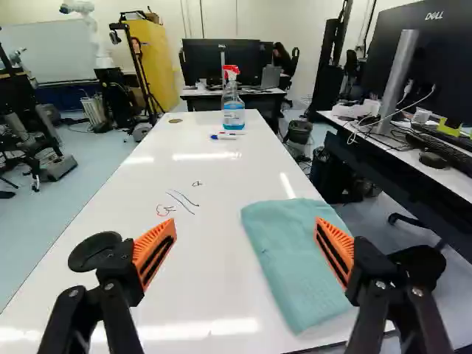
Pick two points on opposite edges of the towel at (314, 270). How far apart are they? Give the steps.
Real size ≈ 22.8 cm
Edges: (284, 200), (334, 317)
Size in the image = √((334 - 284)² + (317 - 200)²) = 127 px
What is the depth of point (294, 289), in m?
0.266
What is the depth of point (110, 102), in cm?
283.1
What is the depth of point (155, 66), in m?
3.231
